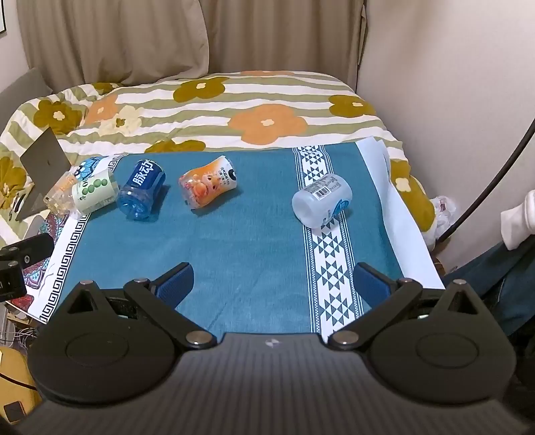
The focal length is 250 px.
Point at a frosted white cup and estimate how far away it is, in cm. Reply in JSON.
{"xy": [323, 201], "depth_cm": 33.8}
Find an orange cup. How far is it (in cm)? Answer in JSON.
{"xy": [207, 184], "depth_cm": 36.7}
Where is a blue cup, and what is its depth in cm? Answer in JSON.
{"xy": [142, 191], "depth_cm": 35.1}
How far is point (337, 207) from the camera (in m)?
0.352
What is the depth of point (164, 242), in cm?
35.6
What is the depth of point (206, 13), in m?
1.013
